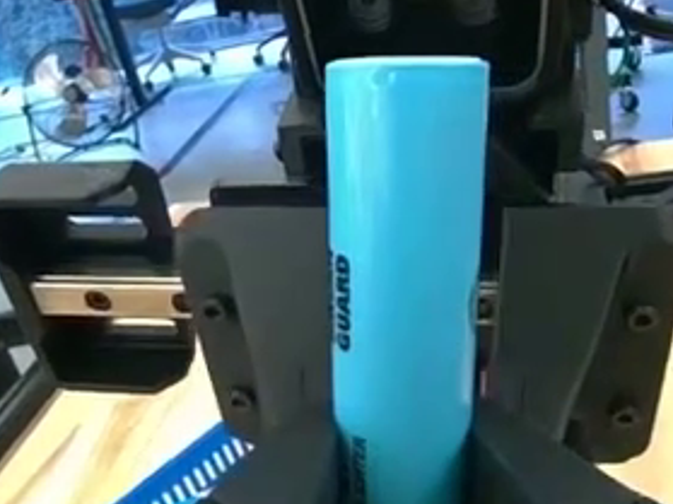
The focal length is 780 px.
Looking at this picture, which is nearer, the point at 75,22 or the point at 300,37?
the point at 300,37

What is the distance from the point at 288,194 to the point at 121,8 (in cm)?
519.6

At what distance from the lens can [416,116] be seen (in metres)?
0.081

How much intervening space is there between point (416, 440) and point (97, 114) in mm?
4579

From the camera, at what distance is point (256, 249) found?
0.136m

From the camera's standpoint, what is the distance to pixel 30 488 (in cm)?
50.5

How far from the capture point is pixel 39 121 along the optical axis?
4.409 m

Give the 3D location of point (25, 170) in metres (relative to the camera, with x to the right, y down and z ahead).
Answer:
(-0.064, -0.017, 0.162)

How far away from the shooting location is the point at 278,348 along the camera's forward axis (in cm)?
12.9

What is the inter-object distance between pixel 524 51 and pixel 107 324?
4.47 inches

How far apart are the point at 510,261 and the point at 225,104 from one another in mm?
4469

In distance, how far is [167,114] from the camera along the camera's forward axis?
4.548m

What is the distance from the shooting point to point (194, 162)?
12.017 feet

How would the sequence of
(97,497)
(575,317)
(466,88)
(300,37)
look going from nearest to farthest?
(466,88) → (575,317) → (300,37) → (97,497)

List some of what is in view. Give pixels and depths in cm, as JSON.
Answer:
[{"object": "blue marker", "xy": [404, 370], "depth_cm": 8.7}]

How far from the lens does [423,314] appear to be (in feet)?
0.282

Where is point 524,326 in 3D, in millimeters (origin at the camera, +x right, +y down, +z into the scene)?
(30, 12, 124)

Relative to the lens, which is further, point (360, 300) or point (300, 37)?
point (300, 37)
